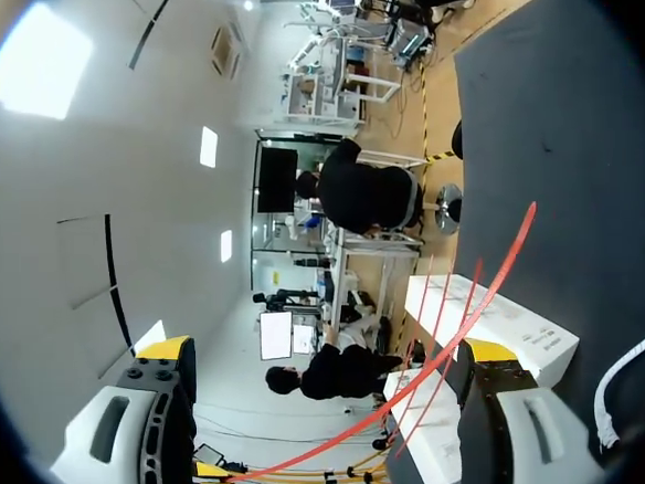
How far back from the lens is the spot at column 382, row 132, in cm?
It's about 295.2 cm away.
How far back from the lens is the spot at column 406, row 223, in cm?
It's about 144.1 cm away.
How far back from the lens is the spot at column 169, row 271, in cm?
It's about 239.2 cm away.
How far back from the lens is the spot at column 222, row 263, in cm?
It's about 435.8 cm away.
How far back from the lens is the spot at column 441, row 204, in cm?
It's about 157.0 cm away.
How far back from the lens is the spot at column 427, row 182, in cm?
It's about 184.2 cm away.
